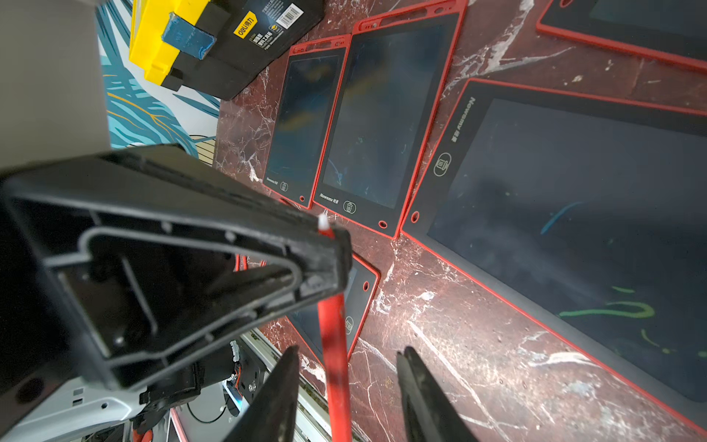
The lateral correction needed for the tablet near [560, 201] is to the right.
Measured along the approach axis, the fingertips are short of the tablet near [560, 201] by 3.8 in.
